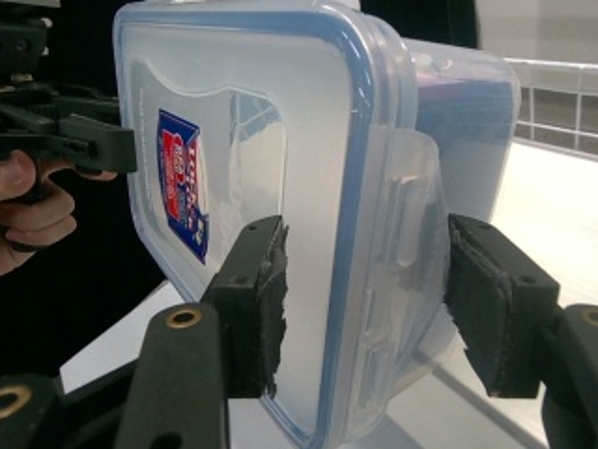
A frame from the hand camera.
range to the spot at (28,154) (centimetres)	23.4
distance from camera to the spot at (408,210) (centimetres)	9.0
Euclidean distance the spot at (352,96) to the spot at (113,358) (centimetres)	56.6
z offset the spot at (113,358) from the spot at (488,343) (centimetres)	47.4
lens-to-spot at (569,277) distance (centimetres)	36.9
